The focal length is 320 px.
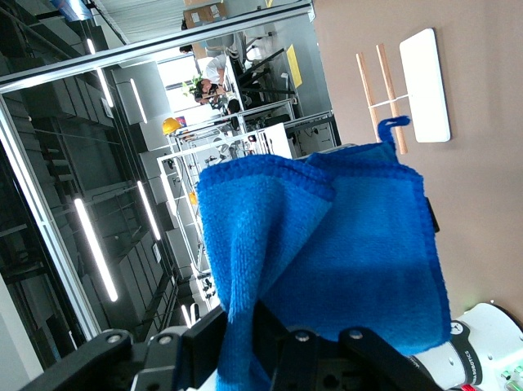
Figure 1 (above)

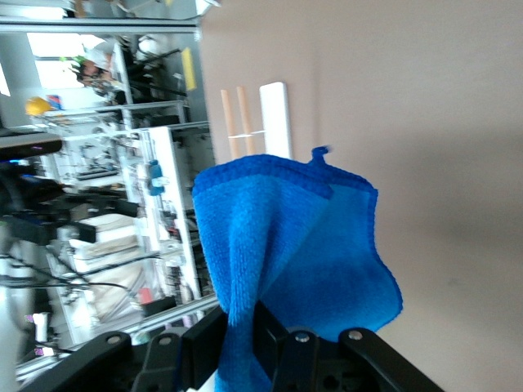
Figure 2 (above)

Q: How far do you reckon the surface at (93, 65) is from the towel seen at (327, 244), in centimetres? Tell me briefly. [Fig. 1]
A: About 126.7 cm.
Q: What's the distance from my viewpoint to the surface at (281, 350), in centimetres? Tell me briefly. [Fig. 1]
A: The surface at (281, 350) sits about 10.6 cm away.
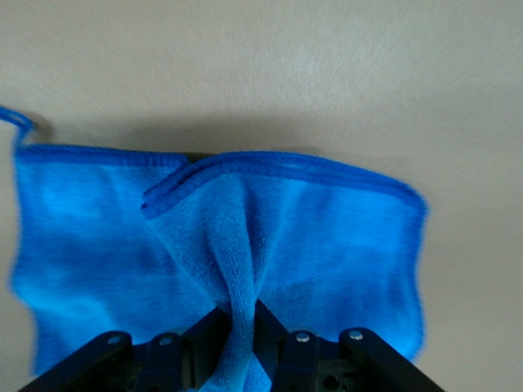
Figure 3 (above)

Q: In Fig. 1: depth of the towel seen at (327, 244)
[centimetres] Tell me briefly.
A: Roughly 15.1 cm from the viewpoint.
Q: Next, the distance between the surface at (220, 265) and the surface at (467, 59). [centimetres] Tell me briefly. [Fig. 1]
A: Approximately 67.6 cm.
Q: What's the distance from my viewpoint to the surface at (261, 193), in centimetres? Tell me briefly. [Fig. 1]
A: Depth: 13.5 cm.
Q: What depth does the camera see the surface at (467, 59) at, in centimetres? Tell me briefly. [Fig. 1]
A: Close to 59.2 cm.
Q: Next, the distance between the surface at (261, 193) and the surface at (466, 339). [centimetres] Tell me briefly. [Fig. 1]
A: Straight line: 73.2 cm.
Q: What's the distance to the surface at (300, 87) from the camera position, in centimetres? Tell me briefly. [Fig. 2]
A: Roughly 75.0 cm.
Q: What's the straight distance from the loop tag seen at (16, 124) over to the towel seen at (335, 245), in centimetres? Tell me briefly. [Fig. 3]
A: Close to 17.4 cm.
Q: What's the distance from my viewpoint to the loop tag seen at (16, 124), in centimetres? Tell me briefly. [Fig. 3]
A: About 15.7 cm from the camera.
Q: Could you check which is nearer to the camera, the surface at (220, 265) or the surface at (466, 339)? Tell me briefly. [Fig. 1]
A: Looks like the surface at (220, 265).
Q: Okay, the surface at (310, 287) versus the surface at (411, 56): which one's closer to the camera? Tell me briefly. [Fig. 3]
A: That would be the surface at (411, 56).
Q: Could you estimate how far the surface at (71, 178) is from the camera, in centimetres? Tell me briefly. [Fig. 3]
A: 15.5 cm or so.
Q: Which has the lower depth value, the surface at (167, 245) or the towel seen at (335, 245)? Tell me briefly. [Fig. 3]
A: The surface at (167, 245) sits closer.
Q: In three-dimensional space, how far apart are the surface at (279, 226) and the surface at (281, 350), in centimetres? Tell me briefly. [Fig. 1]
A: Best guess: 5.1 cm.
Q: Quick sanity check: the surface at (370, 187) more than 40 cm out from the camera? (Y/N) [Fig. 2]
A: N.
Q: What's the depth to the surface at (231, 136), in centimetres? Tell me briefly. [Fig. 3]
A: Roughly 16.0 cm.
